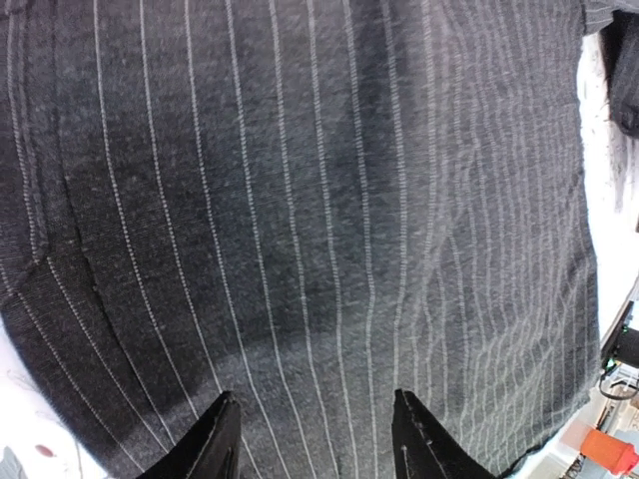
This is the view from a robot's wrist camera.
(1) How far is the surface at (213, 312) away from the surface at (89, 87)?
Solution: 7.0 cm
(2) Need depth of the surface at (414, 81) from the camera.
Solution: 8.8 cm
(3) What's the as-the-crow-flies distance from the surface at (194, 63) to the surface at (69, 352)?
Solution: 8.4 cm
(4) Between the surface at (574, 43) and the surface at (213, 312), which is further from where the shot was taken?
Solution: The surface at (574, 43)
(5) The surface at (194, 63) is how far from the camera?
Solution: 7.5 cm
